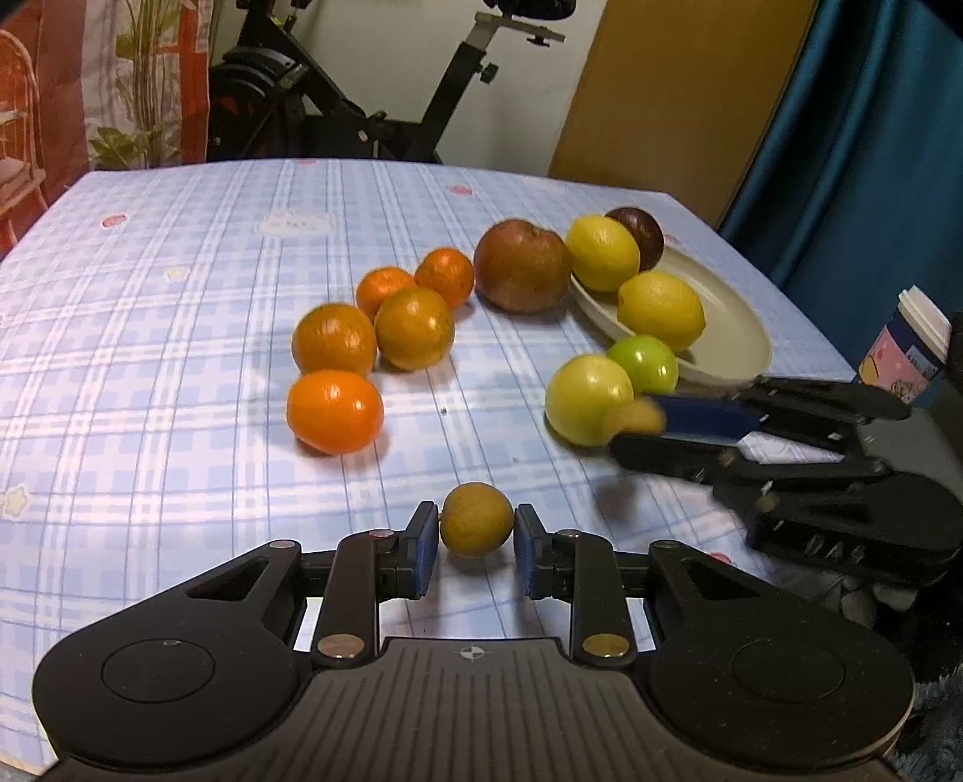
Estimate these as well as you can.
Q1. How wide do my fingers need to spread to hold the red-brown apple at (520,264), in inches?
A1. It measures about 2.6 in.

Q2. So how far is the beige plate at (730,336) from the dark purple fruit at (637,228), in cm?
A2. Close to 12.4 cm.

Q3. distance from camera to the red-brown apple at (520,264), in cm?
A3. Around 26.8 cm.

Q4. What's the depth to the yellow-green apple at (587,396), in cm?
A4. Estimated at 21.3 cm.

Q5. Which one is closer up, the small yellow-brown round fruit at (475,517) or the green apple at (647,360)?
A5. It's the small yellow-brown round fruit.

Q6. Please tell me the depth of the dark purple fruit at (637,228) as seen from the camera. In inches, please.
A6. It's roughly 13.0 in from the lens.

